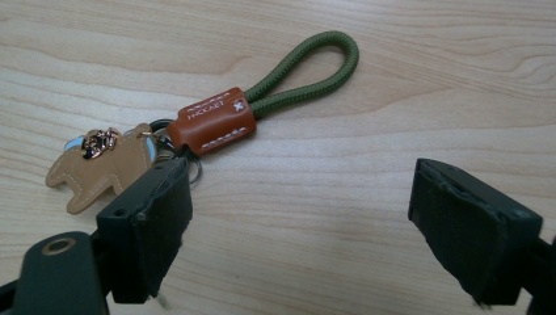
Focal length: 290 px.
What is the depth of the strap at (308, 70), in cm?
15.0
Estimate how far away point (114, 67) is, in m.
0.15
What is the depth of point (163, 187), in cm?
7.7
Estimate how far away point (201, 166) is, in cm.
13.8
